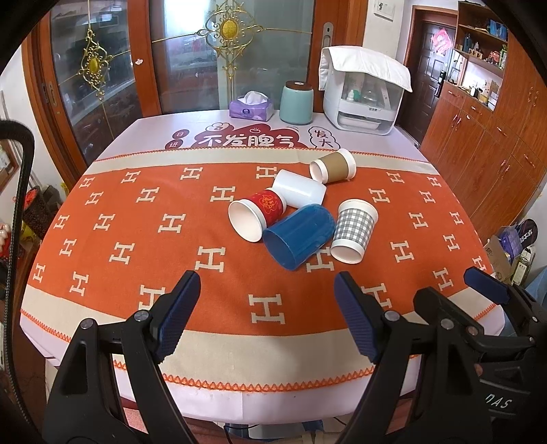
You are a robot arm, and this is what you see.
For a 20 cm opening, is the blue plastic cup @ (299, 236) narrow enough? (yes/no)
Yes
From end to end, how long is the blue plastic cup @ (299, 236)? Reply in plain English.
My estimate is 11.8 cm.
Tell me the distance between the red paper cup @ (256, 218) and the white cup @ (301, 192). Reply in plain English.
Just about 10.7 cm.
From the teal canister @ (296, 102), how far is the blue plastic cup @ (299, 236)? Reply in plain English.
roughly 50.7 cm
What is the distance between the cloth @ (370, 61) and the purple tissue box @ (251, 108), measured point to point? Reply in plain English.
Roughly 44.0 cm in a straight line.
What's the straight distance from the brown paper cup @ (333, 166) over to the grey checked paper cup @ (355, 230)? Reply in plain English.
Looks like 17.6 cm.
